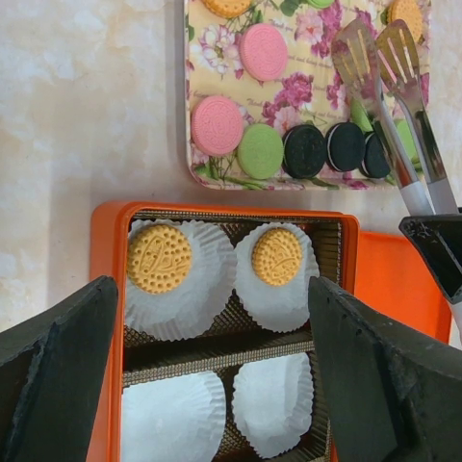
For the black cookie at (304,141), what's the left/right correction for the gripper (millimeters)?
Right: 80mm.
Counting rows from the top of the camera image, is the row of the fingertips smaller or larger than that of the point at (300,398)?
Smaller.
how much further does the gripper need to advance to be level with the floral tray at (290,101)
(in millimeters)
Approx. 235mm.
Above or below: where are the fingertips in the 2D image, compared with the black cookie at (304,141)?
Below.
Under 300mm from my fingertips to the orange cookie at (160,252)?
Yep.
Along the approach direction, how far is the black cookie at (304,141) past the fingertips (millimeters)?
Approx. 206mm.
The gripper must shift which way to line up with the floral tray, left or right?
Right.
